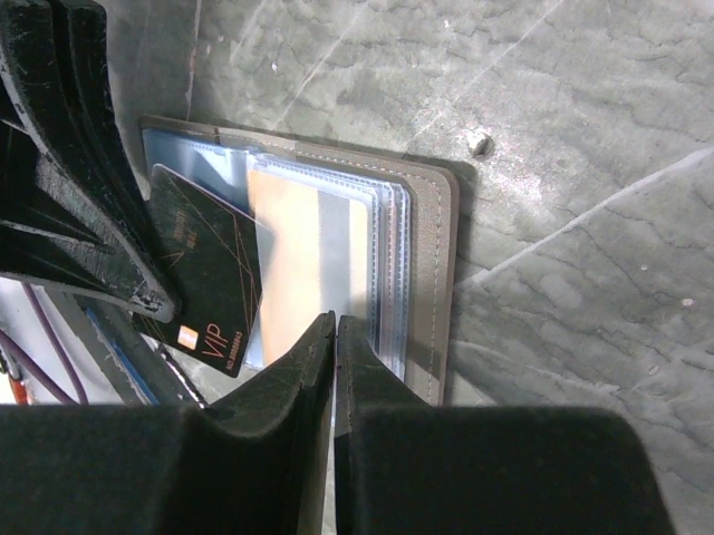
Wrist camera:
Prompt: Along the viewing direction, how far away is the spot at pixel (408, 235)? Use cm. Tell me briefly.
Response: The spot at pixel (408, 235) sits about 13.2 cm away.

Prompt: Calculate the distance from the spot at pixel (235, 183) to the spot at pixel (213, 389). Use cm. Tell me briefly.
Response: I get 14.8 cm.

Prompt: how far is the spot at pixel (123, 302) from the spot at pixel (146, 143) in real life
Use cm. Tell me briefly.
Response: Best guess: 6.7 cm.

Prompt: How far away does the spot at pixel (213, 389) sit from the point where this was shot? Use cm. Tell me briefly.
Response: 27.4 cm.

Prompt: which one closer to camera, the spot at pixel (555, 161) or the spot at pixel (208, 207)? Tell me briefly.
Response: I'd say the spot at pixel (555, 161).

